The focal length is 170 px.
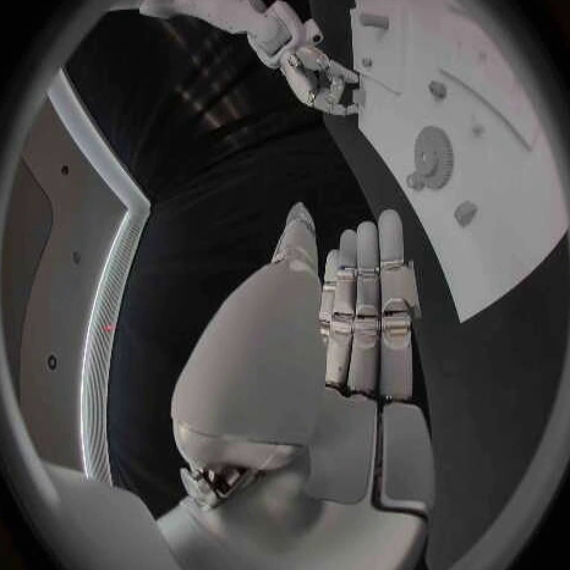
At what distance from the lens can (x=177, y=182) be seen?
1.355 m

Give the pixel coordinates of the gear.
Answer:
[431, 149]

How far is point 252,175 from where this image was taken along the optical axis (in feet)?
3.943

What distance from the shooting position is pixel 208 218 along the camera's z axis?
1.146 meters

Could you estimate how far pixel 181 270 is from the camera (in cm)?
104.6
